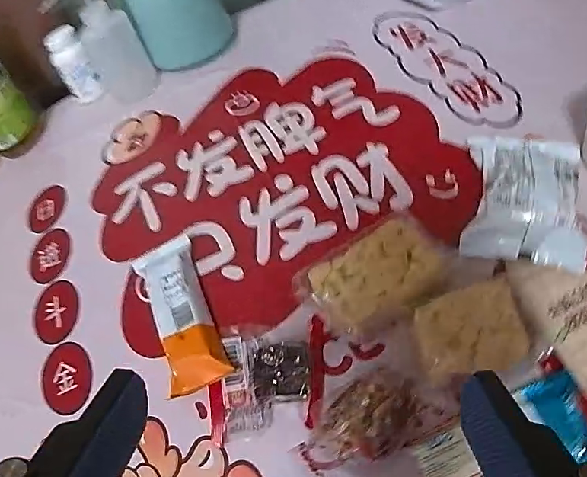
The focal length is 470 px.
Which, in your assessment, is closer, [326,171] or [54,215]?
[326,171]

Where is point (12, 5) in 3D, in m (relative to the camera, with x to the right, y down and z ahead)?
(-0.366, -0.306, 0.476)

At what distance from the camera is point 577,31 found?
1.463 ft

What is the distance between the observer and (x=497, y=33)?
1.526 feet

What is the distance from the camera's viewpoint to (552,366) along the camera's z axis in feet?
0.889

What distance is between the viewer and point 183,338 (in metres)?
0.319

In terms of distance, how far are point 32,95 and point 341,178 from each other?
1.575ft

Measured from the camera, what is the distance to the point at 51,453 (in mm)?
76

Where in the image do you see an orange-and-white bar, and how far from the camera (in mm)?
(180, 319), 328 mm

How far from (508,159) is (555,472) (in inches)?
10.98

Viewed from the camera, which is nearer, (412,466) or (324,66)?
(412,466)

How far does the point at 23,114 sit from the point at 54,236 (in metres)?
0.195

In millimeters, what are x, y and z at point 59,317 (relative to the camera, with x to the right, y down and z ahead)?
(-209, 69, 379)

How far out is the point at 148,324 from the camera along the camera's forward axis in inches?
14.01

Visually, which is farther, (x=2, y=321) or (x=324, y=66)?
(x=324, y=66)

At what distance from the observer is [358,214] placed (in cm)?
37.0

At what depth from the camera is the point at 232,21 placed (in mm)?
578

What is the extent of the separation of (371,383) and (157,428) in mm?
158
